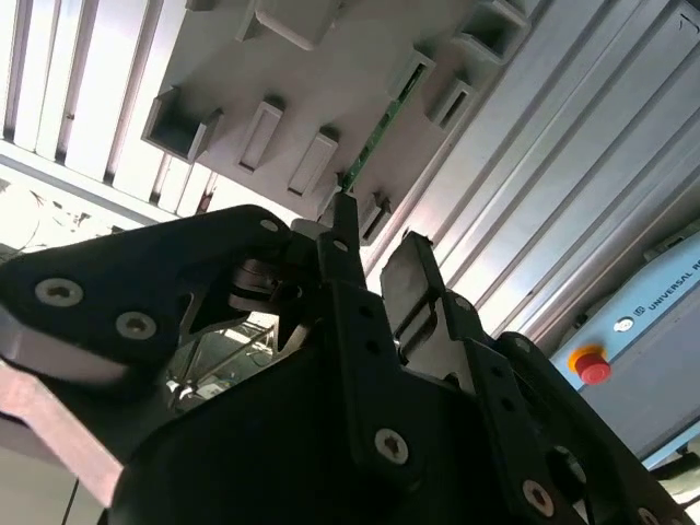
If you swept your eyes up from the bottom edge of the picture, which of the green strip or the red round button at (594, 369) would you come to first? The red round button
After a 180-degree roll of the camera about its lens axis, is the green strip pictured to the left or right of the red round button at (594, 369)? Right
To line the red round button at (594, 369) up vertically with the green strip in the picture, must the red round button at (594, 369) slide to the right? No
